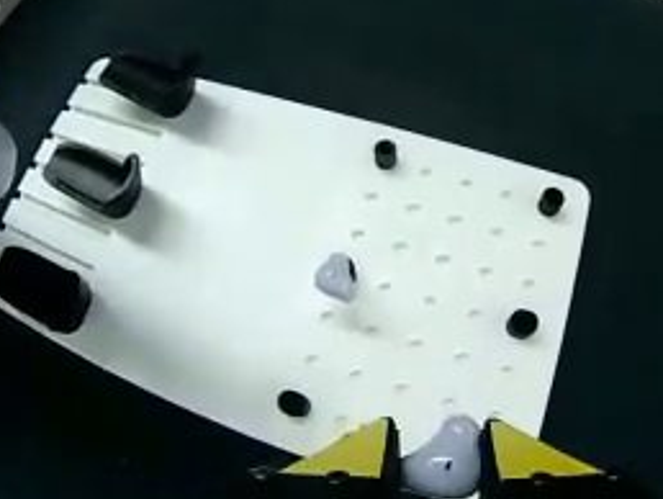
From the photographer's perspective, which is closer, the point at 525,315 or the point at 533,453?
the point at 533,453

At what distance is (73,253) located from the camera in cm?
26.1

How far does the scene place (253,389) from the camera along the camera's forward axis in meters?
0.226

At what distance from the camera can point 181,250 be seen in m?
0.253

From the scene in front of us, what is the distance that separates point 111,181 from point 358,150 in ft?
0.391

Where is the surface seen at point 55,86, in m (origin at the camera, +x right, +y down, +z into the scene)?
(-0.189, -0.103, 0.317)

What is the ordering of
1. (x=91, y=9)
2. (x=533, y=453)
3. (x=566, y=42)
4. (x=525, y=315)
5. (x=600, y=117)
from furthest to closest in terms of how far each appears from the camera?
(x=91, y=9)
(x=566, y=42)
(x=600, y=117)
(x=525, y=315)
(x=533, y=453)

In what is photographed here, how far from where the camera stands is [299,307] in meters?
0.236

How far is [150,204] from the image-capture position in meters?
0.265

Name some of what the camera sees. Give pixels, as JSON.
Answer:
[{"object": "small lavender earbud", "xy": [438, 469]}]

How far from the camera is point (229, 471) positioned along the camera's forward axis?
0.222 m

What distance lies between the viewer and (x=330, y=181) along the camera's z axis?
0.839 ft

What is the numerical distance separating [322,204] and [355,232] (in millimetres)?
22

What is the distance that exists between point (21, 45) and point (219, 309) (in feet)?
0.901

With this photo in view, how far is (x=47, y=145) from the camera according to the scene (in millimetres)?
290

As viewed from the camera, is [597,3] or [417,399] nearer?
[417,399]

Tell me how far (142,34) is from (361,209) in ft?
0.653

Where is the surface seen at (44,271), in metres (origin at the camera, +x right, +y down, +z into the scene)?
(-0.136, 0.012, 0.230)
